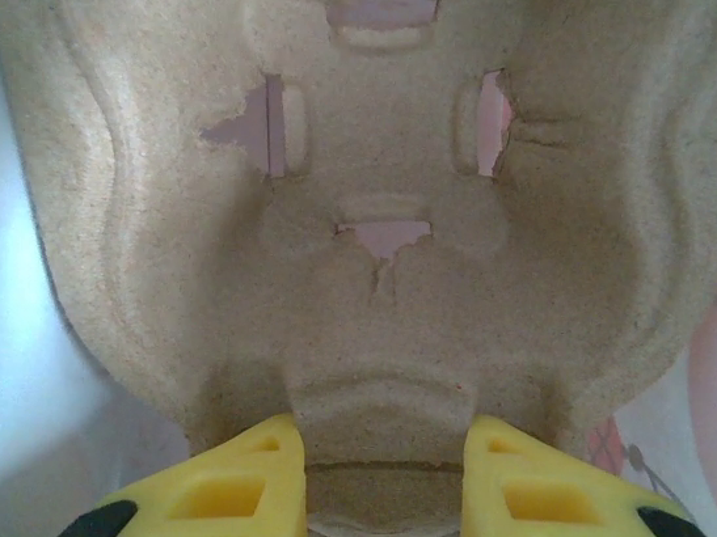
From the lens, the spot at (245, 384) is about 9.2 cm away.
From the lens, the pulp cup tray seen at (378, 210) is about 10.9 cm away.
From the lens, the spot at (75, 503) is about 8.8 cm away.
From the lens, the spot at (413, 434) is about 8.4 cm away.
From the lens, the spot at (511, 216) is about 10.2 cm away.
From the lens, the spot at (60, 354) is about 8.4 cm away.
